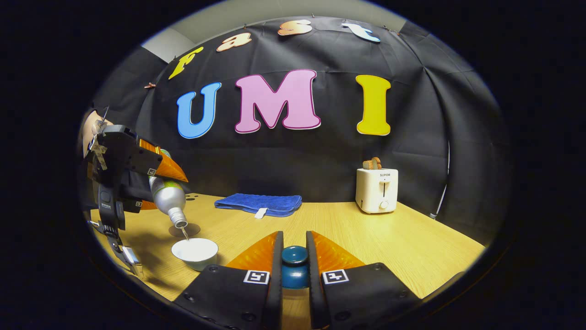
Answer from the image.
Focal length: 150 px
**Roughly how far is pixel [320, 180] from the lid near [294, 266] in the actual scene? Measure in cm.**
It's about 56 centimeters.

**which is nearer, the lid near [294, 266] or pixel [262, 220]**
That's the lid near [294, 266].

**Tell me the distance from the viewpoint to pixel [320, 180]. Measure in cm.**
Roughly 63 centimeters.

**Can you see whether pixel [248, 150] or pixel [234, 232] is farther from the camera?**
That would be pixel [248, 150].

**i need the depth for pixel [305, 138]
Measure in cm.**
Approximately 59 centimeters.

